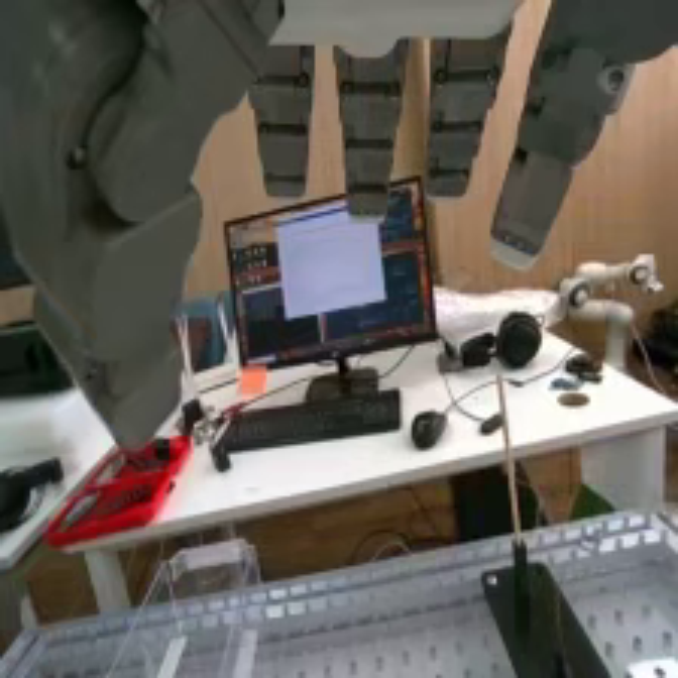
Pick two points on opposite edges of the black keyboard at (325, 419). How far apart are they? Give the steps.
Physical size ≈ 42.6 cm
Opposite edges: (214, 446), (397, 402)
Apparent size = √((397 - 214)² + (446 - 402)²) = 188 px
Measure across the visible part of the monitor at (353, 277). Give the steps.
Physical size ≈ 52.2 cm
Opposite edges: (234, 295), (429, 267)
Apparent size = √((429 - 234)² + (295 - 267)²) = 197 px
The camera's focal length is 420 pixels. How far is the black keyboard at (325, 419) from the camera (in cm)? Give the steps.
Depth = focal length × physical size / apparent size = 420 × 42.6 / 188 = 95.2 cm
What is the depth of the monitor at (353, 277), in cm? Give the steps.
Depth = focal length × physical size / apparent size = 420 × 52.2 / 197 = 111.3 cm
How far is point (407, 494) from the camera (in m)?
1.937
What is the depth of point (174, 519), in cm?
76.5
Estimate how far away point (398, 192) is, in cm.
105.2
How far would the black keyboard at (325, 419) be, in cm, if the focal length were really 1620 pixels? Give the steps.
Depth = focal length × physical size / apparent size = 1620 × 42.6 / 188 = 367.1 cm
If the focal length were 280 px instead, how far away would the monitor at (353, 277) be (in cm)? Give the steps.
Depth = focal length × physical size / apparent size = 280 × 52.2 / 197 = 74.2 cm
